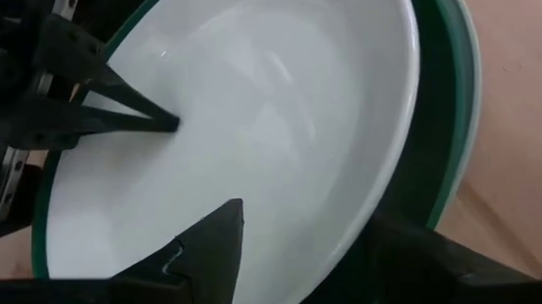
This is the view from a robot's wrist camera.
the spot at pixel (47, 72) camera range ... 16.0 cm
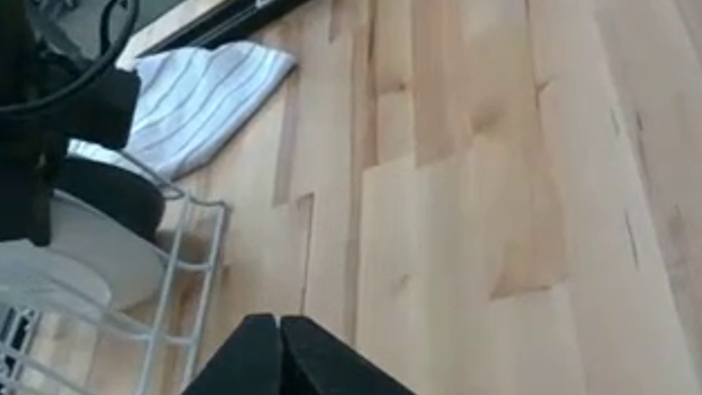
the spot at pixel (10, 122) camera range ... 39.5 cm
